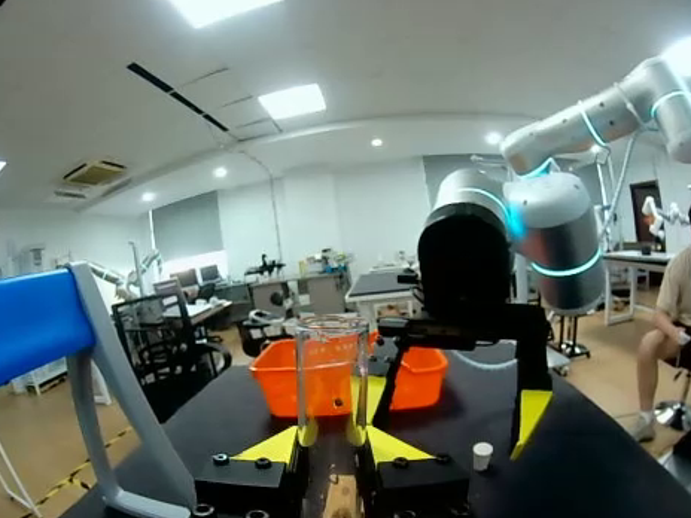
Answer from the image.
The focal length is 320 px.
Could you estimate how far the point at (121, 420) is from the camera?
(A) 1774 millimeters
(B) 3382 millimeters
A

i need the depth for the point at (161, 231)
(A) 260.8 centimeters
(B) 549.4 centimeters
B

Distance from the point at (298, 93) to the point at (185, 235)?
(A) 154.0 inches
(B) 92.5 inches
A

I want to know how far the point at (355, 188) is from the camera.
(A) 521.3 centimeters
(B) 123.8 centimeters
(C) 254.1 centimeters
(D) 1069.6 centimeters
A

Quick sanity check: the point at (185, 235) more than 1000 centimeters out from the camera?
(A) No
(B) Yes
A

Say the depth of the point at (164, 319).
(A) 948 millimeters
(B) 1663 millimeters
B

